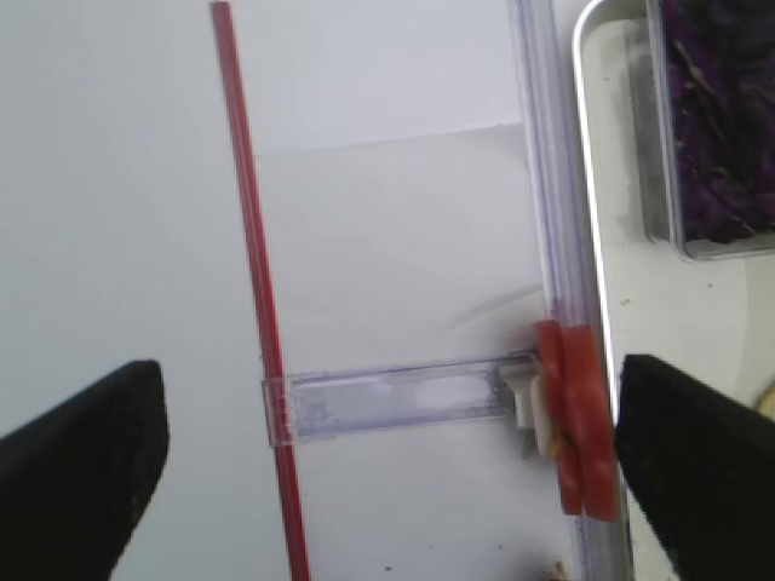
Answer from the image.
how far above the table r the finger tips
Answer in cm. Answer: 21.5 cm
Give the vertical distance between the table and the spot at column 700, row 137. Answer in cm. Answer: 2.0 cm
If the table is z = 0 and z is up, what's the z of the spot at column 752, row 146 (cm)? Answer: 2.3 cm
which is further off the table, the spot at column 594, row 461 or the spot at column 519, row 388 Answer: the spot at column 594, row 461
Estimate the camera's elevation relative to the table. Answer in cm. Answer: 33.3 cm
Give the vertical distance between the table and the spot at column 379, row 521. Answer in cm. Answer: 0.0 cm
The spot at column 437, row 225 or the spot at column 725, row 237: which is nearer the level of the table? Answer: the spot at column 437, row 225
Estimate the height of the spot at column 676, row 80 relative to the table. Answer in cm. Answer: 2.6 cm
